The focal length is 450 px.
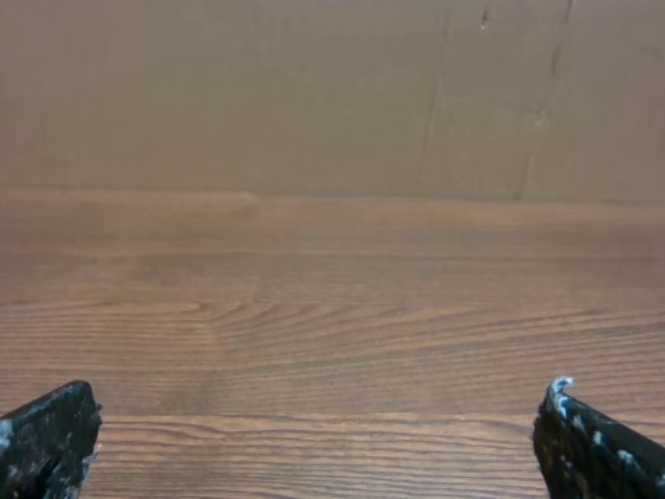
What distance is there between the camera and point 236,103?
0.561m

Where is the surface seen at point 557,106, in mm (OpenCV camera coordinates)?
(291, -186, 587)

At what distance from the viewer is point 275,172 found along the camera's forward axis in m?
0.608

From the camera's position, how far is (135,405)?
0.295 metres

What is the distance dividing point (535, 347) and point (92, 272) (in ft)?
1.331

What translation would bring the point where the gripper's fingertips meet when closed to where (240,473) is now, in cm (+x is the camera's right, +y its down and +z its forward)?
(-5.0, 9.6, 16.3)

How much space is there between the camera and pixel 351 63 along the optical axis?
54.7 centimetres

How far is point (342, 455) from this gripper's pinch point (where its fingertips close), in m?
0.200

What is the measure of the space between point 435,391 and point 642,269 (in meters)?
0.319

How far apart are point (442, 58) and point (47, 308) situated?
502 mm

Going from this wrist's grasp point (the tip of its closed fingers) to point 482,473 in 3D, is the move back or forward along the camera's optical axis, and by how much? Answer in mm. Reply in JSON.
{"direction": "forward", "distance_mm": 173}

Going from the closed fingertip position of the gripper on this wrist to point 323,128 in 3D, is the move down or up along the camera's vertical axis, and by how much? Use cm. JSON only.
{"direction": "up", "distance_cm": 19.1}

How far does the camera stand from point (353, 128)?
585 millimetres

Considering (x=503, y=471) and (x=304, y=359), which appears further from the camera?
(x=304, y=359)

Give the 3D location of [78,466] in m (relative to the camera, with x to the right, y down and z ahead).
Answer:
(-0.051, 0.043, 0.088)

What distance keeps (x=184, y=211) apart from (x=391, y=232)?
254mm

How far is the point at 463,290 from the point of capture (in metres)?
0.437

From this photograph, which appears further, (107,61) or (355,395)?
(107,61)

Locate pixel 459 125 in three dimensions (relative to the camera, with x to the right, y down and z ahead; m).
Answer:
(0.165, -0.162, 0.592)

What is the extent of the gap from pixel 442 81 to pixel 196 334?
0.424m

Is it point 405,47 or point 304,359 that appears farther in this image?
point 405,47

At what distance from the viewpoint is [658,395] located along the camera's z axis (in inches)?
13.02

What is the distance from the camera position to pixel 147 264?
1.458 feet

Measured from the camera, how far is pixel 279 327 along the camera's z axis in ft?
1.218

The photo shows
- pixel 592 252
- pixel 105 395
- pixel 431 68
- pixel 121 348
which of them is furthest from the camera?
pixel 431 68

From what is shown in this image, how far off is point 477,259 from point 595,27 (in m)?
0.325

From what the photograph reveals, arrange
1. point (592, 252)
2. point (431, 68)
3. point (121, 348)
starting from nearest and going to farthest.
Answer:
1. point (121, 348)
2. point (592, 252)
3. point (431, 68)
